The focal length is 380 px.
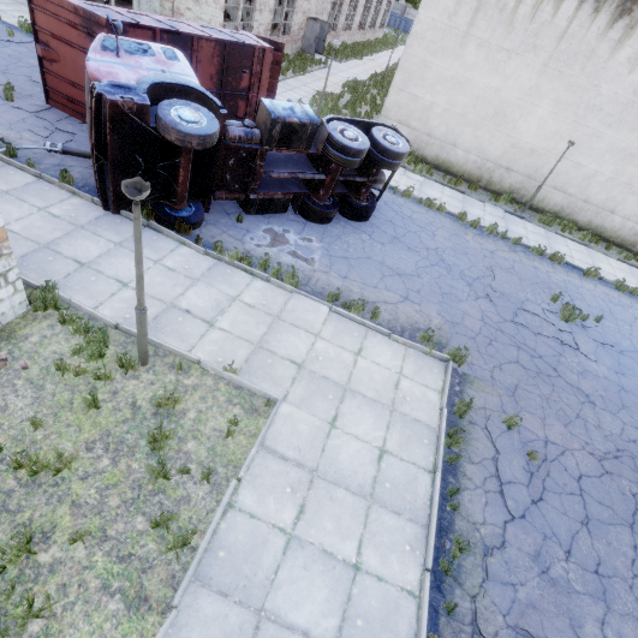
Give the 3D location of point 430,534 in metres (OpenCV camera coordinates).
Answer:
(1.73, 3.34, 5.85)

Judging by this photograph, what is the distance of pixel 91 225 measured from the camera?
9.06m

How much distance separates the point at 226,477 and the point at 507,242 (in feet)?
47.1

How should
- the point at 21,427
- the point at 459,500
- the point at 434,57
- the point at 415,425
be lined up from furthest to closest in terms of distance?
the point at 434,57 > the point at 415,425 > the point at 459,500 > the point at 21,427

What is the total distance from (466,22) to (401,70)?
9.68 ft

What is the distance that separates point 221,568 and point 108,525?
1562 millimetres

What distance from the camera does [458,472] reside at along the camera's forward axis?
696 cm

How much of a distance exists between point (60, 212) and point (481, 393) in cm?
1060

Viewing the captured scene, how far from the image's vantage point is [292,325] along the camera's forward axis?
8.55m

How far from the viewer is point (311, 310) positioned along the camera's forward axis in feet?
29.5

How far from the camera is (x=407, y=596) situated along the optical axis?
5.25 meters

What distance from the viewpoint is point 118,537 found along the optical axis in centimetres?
481

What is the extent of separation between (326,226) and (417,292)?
3584mm

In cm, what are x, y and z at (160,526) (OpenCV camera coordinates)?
(-211, 278, 503)

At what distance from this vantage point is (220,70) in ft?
42.9

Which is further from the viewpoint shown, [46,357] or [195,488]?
[46,357]

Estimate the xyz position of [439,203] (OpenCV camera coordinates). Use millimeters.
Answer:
(5072, -4833, 16405)

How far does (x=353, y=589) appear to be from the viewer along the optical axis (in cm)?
513

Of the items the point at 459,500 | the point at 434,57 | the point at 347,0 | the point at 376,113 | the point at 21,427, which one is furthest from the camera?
the point at 347,0

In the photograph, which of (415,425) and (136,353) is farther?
(415,425)

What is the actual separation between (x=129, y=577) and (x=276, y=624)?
6.21 ft

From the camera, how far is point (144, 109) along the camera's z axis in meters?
7.93

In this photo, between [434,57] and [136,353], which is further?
[434,57]
